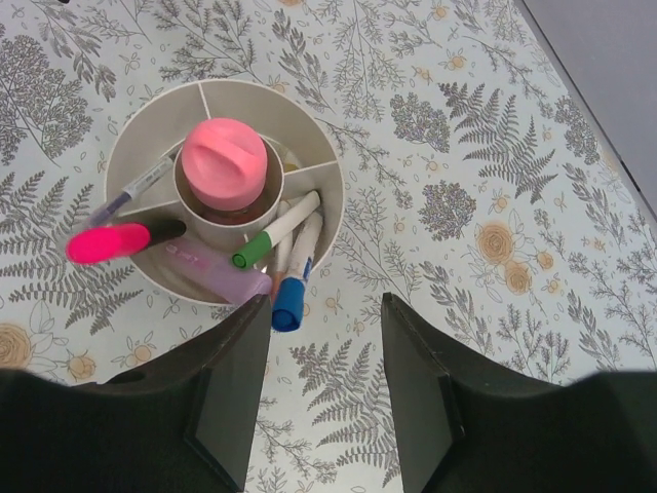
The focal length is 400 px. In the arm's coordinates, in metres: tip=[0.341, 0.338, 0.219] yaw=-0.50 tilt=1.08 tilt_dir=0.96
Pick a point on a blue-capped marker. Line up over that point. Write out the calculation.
Blue-capped marker: pixel (288, 305)
Spot straight below the gripper: (302, 310)
Error right in the picture ≈ -0.007 m
Error up in the picture ≈ 0.003 m
Picture right, in the arm's axes = (cos(yaw), sin(yaw)) = (cos(-0.50), sin(-0.50)) = (0.878, -0.479)
Picture up, in the arm's axes = (-sin(yaw), cos(yaw)) = (0.479, 0.878)
Move = error right * picture right + error up * picture up = -0.007 * (0.878, -0.479) + 0.003 * (0.479, 0.878) = (-0.005, 0.006) m
Target = tip + move = (0.341, 0.338) + (-0.005, 0.006) = (0.336, 0.344) m
Length of the move = sqrt((-0.005)^2 + 0.006^2) = 0.008 m
Lined up before the move (within 0.02 m)? 0.008 < 0.02, so yes
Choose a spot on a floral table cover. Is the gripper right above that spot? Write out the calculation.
Floral table cover: pixel (491, 215)
Spot straight below the gripper: (302, 310)
Error right in the picture ≈ 0.207 m
Error up in the picture ≈ 0.104 m
Picture right, in the arm's axes = (cos(yaw), sin(yaw)) = (cos(-0.50), sin(-0.50)) = (0.878, -0.479)
Picture up, in the arm's axes = (-sin(yaw), cos(yaw)) = (0.479, 0.878)
Move = error right * picture right + error up * picture up = 0.207 * (0.878, -0.479) + 0.104 * (0.479, 0.878) = (0.232, -0.008) m
Target = tip + move = (0.341, 0.338) + (0.232, -0.008) = (0.573, 0.330) m
Length of the move = sqrt(0.232^2 + (-0.008)^2) = 0.232 m
Lined up (within 0.02 m)? 0.232 >= 0.02, so no
